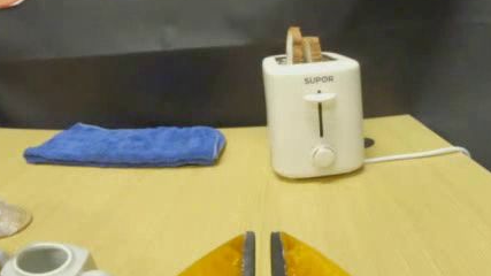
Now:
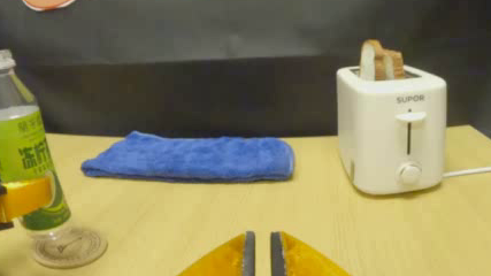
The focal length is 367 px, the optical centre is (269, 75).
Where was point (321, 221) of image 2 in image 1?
[239, 204]
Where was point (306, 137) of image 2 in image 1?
[241, 127]
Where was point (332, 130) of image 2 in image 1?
[264, 119]
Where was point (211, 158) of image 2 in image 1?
[142, 144]
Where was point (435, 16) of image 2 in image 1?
[365, 5]
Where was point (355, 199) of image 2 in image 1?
[274, 183]
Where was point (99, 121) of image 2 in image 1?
[47, 114]
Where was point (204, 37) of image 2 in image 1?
[141, 30]
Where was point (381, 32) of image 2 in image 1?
[308, 21]
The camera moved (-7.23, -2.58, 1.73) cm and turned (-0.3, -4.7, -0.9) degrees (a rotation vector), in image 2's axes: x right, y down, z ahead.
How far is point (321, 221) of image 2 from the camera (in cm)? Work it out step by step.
Same point in image 1: (239, 204)
Lens distortion: too large to triangulate
Depth ≈ 39.9 cm
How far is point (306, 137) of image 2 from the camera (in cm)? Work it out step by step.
Same point in image 1: (241, 127)
Lens distortion: too large to triangulate
Depth ≈ 72.2 cm
